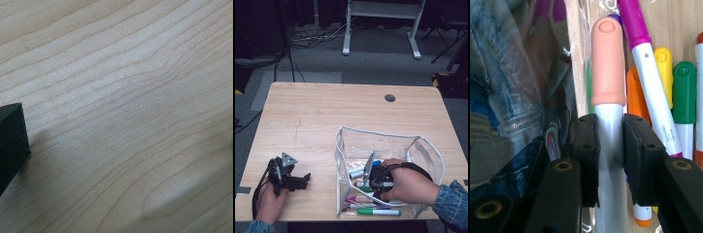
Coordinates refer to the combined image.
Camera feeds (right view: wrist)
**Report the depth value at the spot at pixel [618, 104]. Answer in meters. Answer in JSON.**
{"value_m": 0.107}

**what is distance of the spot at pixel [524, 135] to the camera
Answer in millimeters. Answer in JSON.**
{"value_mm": 236}

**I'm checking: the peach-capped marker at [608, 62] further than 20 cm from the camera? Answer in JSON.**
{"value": false}

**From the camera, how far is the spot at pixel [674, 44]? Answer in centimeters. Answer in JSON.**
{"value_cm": 16.5}

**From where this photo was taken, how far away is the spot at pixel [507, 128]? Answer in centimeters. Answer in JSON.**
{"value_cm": 22.7}

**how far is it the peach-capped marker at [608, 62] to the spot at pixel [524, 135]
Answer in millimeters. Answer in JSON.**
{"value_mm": 156}

